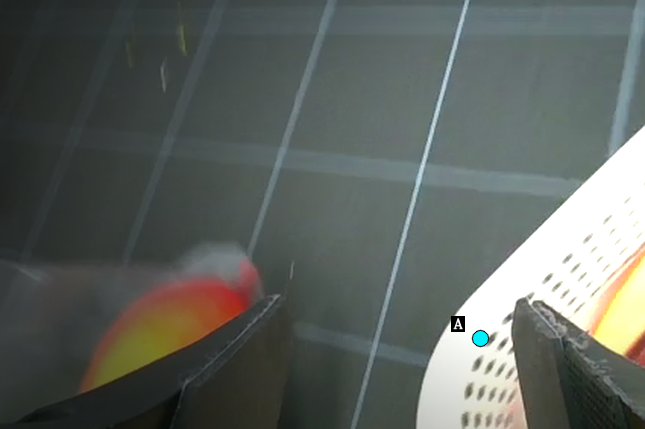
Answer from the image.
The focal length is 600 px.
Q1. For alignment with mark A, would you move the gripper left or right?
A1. Right.

